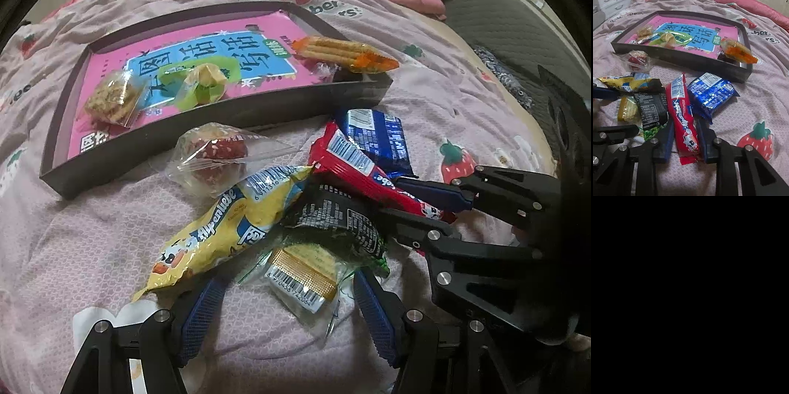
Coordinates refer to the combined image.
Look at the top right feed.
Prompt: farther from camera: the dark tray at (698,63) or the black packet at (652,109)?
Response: Measured from the camera, the farther of the dark tray at (698,63) and the black packet at (652,109) is the dark tray.

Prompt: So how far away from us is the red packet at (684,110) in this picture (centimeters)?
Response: The range from the camera to the red packet at (684,110) is 11 cm.

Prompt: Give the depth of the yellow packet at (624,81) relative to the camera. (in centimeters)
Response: The camera sees the yellow packet at (624,81) at a depth of 13 cm.

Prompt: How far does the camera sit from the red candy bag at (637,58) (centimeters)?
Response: In this image, the depth of the red candy bag at (637,58) is roughly 14 cm.

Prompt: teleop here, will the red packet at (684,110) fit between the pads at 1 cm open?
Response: no

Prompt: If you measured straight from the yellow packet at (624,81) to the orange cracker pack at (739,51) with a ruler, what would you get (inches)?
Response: From the yellow packet at (624,81) to the orange cracker pack at (739,51) it is 7 in.

